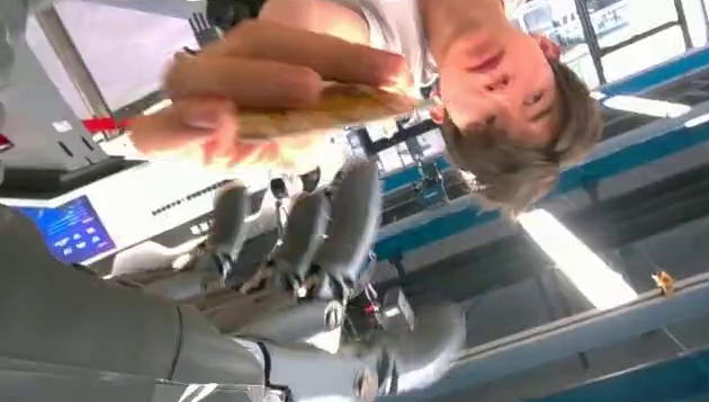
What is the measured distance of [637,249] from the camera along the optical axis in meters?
3.126

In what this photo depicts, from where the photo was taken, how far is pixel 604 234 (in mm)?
3293

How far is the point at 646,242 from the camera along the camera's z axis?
3.134 metres

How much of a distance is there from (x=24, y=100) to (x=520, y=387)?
2308 millimetres

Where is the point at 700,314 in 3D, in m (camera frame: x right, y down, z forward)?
(1.531, 0.504, 2.206)

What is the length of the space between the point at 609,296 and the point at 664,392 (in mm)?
475

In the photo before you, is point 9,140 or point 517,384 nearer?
point 9,140

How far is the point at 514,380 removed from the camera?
2.357m

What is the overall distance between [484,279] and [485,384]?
3.579 feet

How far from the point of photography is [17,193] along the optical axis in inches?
45.38

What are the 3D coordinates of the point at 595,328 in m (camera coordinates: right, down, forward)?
(1.095, 0.579, 2.250)

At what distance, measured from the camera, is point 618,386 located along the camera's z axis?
2.010 meters

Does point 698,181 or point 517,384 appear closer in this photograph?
point 517,384

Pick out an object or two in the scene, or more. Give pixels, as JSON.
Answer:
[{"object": "card", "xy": [340, 109]}]

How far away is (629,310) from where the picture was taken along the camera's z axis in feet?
7.278

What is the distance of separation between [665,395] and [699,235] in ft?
4.616

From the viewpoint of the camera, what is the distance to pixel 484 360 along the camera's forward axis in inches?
91.73

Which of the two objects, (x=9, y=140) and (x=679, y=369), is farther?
(x=679, y=369)
